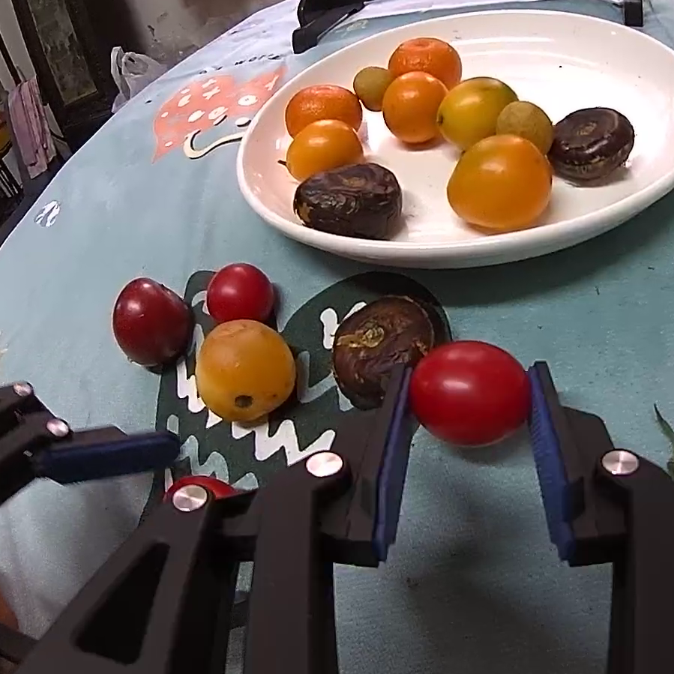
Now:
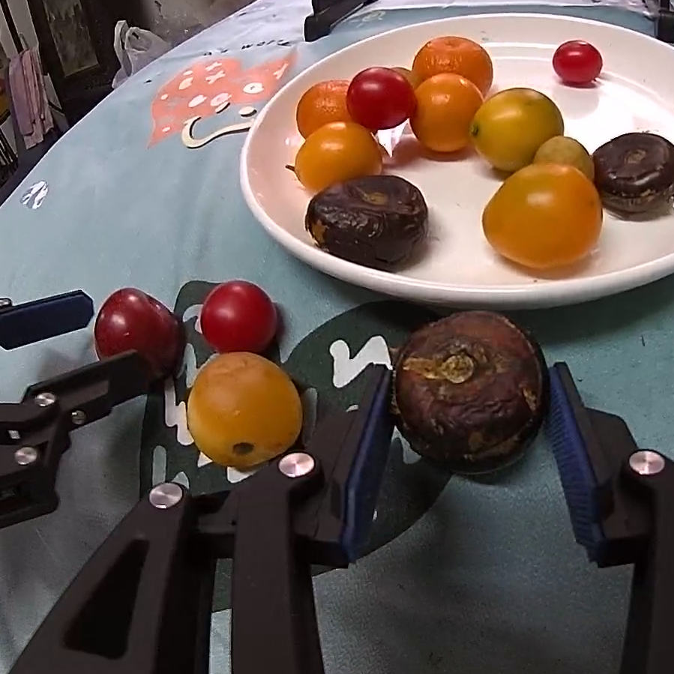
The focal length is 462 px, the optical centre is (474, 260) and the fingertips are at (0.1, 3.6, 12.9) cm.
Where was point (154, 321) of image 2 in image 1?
[165, 304]
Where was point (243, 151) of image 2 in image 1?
[239, 154]
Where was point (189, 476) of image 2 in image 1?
[199, 438]
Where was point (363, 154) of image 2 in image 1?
[345, 146]
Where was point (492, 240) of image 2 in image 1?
[456, 209]
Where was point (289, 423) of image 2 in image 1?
[284, 376]
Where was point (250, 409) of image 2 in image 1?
[248, 362]
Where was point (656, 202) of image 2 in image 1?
[607, 167]
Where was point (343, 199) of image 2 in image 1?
[325, 184]
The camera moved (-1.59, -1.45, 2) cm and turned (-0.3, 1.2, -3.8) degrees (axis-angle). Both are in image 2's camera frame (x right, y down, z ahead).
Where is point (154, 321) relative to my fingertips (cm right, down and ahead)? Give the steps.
Same point in image 1: (165, 304)
Lens distortion: too large to triangulate
Depth by eye ≈ 14.6 cm
Right of the camera ≈ -12.4 cm
Down from the camera ≈ 2.4 cm
From the fingertips = (right, down, depth) − fingertips = (-12.4, 2.4, 14.6) − (0.1, 3.6, 12.9) = (-12.5, -1.2, 1.7) cm
Between the fingers? no
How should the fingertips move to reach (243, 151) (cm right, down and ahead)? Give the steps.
Same point in image 1: (239, 154)
Lens distortion: too large to triangulate
Depth by eye ≈ 19.3 cm
Right of the camera ≈ -10.8 cm
Down from the camera ≈ -5.1 cm
From the fingertips = (right, down, depth) − fingertips = (-10.8, -5.1, 19.3) − (0.1, 3.6, 12.9) = (-10.9, -8.7, 6.4) cm
Between the fingers? no
